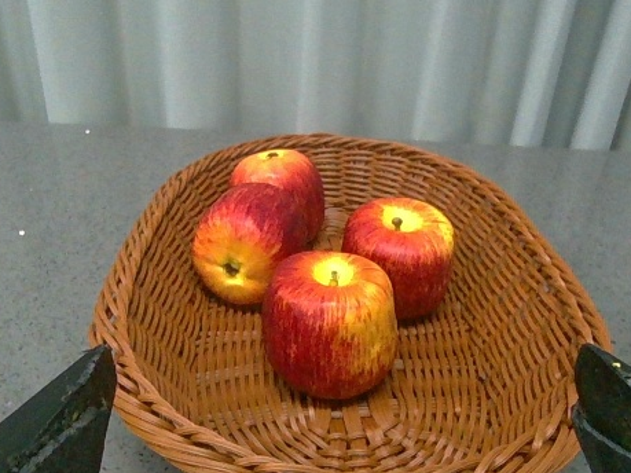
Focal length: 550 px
Operator: how far forward along the gripper's axis is the red-and-yellow apple @ <252, 227> relative to the finger tips
Use cm.
Robot: 19.3
Operator: Compute the x-y correction (end-effector frame, no approach) needed to point the gripper at the apple basket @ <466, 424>. Use cm. Count right and down as positive.
Robot: 7.8, 13.9
Operator: does the gripper need to shift left to line up with the red-and-yellow apple @ <252, 227>
True or false?
Robot: true
Operator: What's the approach distance from the fingertips to the apple basket? Use cm.
Robot: 10.5
